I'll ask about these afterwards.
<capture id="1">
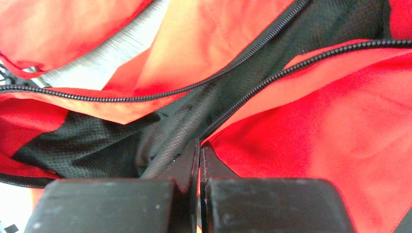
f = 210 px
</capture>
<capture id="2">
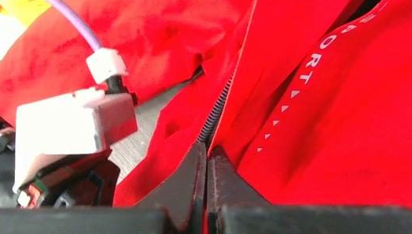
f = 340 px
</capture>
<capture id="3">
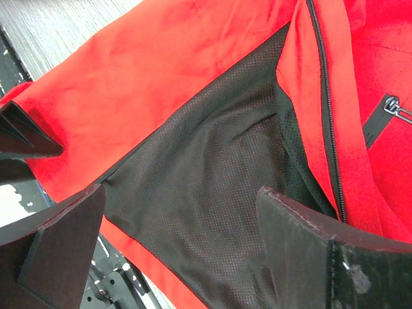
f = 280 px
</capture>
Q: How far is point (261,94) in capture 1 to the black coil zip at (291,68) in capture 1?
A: 29 millimeters
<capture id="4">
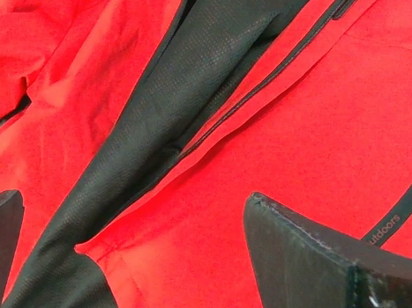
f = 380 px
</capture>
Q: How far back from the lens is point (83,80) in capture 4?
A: Around 326 millimeters.
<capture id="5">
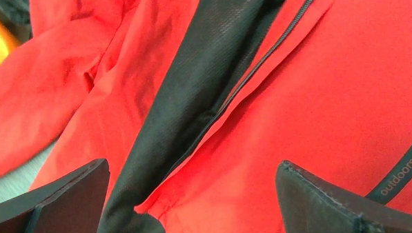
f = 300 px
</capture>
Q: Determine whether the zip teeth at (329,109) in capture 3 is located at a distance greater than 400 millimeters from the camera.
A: Nope.
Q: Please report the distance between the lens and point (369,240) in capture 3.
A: The camera is 78 millimeters from point (369,240) in capture 3.
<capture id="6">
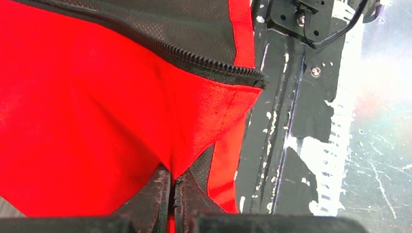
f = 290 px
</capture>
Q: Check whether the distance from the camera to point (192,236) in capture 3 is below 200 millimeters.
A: Nope.
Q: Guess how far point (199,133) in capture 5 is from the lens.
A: Around 299 millimeters.
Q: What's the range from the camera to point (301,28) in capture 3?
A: I'd estimate 229 millimeters.
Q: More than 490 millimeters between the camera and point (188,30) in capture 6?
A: Nope.
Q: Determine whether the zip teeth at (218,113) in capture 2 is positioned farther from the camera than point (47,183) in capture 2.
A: Nope.
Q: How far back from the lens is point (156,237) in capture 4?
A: 317 millimeters or so.
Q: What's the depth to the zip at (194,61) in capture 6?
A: It's roughly 106 millimeters from the lens.
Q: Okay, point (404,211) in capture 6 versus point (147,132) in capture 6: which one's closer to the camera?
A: Point (147,132) in capture 6 is closest.
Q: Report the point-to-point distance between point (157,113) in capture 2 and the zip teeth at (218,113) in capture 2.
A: My estimate is 250 millimeters.
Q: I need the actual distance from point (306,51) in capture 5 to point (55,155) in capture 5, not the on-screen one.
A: Roughly 284 millimeters.
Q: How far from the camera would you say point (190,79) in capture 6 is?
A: About 109 millimeters.
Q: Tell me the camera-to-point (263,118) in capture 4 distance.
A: About 315 millimeters from the camera.
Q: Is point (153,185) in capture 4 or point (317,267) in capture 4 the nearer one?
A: Going with point (317,267) in capture 4.
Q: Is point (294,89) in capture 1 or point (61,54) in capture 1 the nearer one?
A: Point (294,89) in capture 1 is in front.
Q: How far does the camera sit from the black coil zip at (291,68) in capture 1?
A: Somewhere near 155 millimeters.
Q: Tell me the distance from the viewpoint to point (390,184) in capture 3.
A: Around 249 millimeters.
